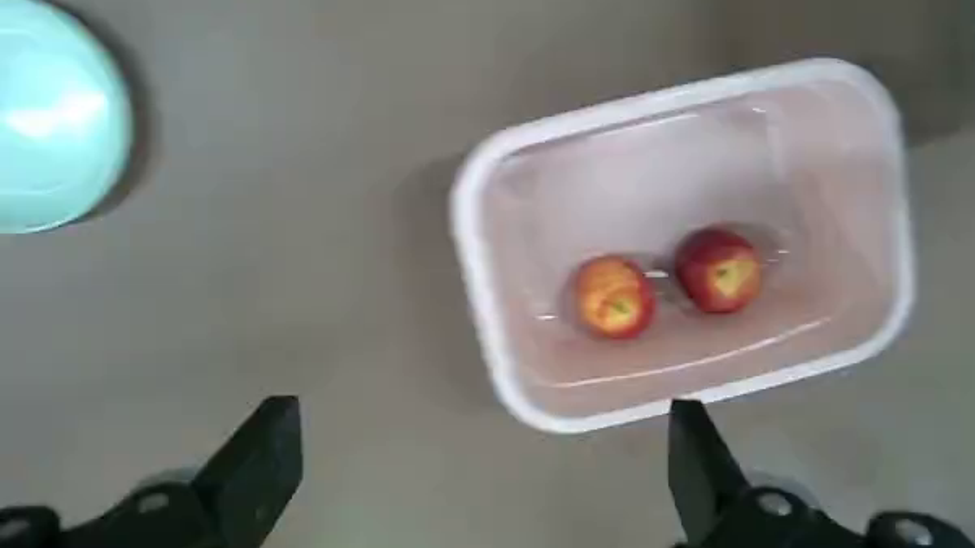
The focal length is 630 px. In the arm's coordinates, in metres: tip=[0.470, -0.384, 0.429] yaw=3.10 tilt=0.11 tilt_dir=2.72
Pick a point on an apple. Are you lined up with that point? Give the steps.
Apple: at (719, 266)
Spot straight below the gripper: (474, 206)
Offset right in the picture ≈ 0.208 m
Offset up in the picture ≈ -0.066 m
Picture right, in the arm's axes = (cos(yaw), sin(yaw)) = (cos(3.10), sin(3.10)) = (-0.999, 0.042)
Picture up, in the arm's axes = (-sin(yaw), cos(yaw)) = (-0.042, -0.999)
Move = offset right · picture right + offset up · picture up = 0.208 · (-0.999, 0.042) + (-0.066) · (-0.042, -0.999) = (-0.205, 0.075) m
Target = tip + move = (0.470, -0.384) + (-0.205, 0.075) = (0.265, -0.309) m
Distance to move = √((-0.205)² + 0.075²) = 0.218 m
Lined up (within 0.02 m)? 0.218 ≥ 0.02, so no
